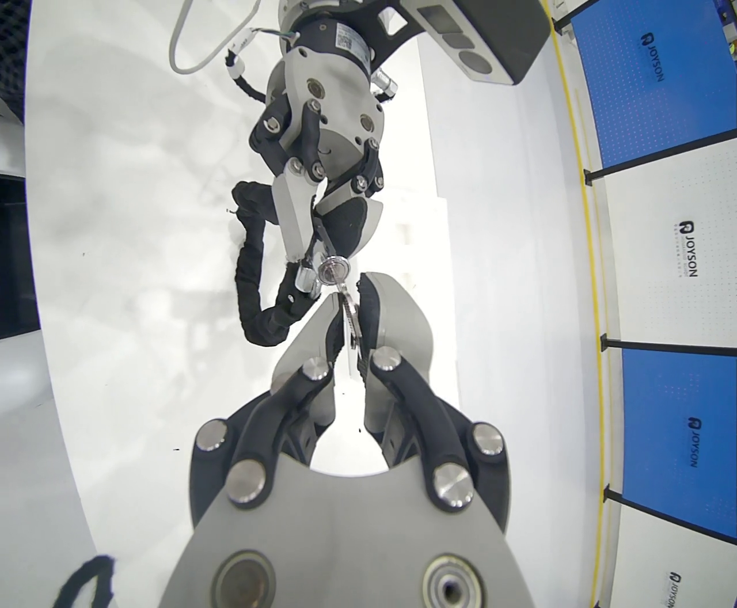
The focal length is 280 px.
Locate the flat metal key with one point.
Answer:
[349,319]

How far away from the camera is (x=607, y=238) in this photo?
2268 mm

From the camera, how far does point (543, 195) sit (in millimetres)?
2015

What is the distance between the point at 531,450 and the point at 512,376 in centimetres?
59.2

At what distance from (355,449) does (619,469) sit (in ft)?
11.52

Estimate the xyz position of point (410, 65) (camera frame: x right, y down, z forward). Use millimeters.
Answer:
(96, -446, 519)

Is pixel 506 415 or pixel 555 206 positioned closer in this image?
pixel 506 415

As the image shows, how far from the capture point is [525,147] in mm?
1913

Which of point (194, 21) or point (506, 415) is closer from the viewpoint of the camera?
point (194, 21)

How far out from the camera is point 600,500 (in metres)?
2.40

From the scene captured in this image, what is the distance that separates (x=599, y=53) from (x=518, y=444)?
3082mm

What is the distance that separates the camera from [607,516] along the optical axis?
249.6cm

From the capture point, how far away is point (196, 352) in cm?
34.3

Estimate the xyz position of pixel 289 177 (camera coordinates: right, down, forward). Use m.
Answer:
(-0.039, -0.063, 0.149)

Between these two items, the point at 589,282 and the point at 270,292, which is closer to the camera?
the point at 270,292

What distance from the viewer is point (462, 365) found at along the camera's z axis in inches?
59.01

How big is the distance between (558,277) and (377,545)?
2542 millimetres

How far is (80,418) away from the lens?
282 millimetres
